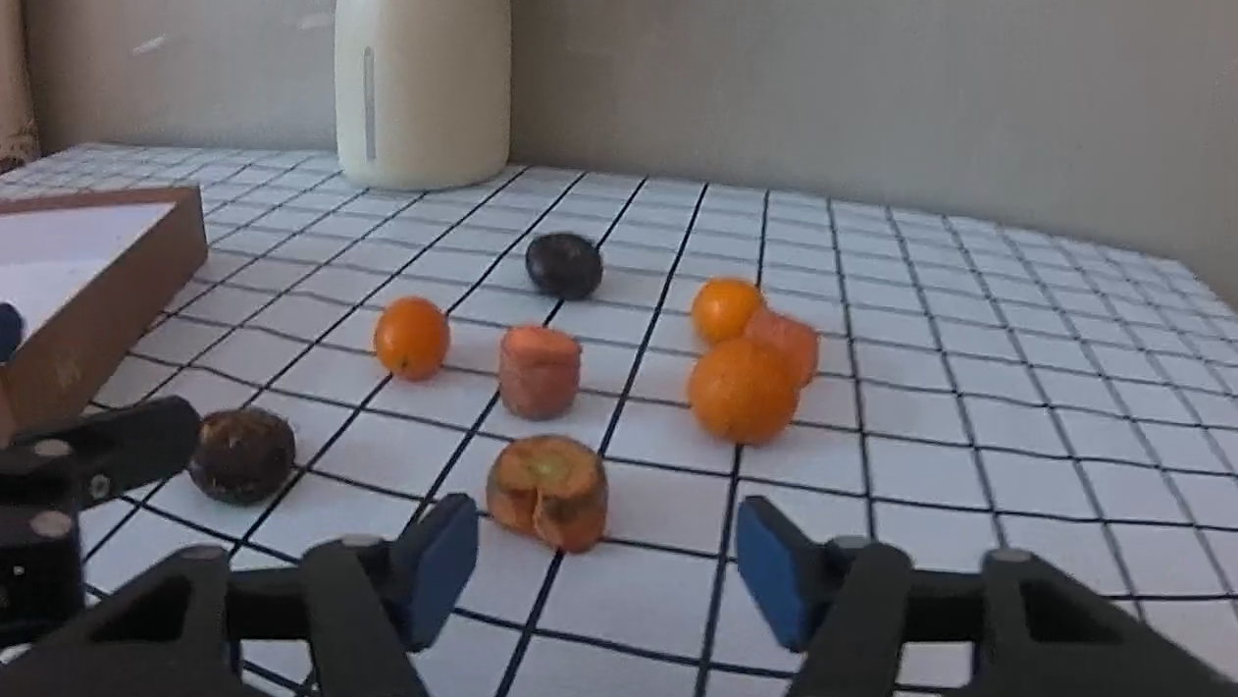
Q1. If both were equally far from the lens, would the dark fruit seen at (559, 260) block more of the view behind it than the cream thermos jug seen at (423, 29)?
A1. no

Q2. Is it a mistake to try to cover the dark fruit seen at (559, 260) with a cloth cut exactly to the outline of the cream thermos jug seen at (423, 29)?
A2. no

Q3. If objects in the photo were listed from top to bottom, which of the dark fruit seen at (559, 260) or the cream thermos jug seen at (423, 29) would come earlier?
A3. the cream thermos jug

Q4. In top-left-origin pixel coordinates, is the y of the dark fruit seen at (559, 260) minus the y of the cream thermos jug seen at (423, 29) negative or positive?
A4. positive

